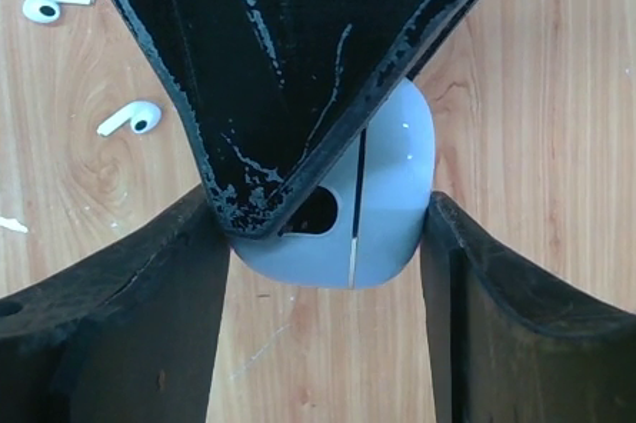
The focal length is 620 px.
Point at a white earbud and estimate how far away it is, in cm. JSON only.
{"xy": [139, 113], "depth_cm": 31.0}
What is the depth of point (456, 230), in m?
0.111
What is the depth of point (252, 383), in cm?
35.7
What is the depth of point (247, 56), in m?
0.099
